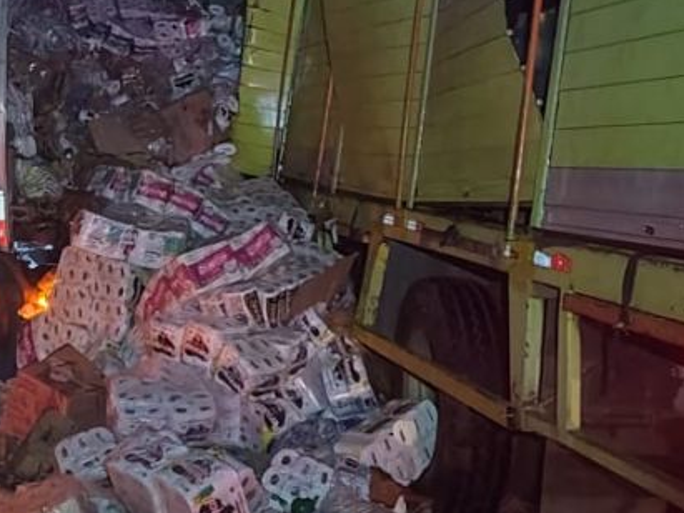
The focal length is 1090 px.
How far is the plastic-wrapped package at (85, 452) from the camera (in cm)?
506.6
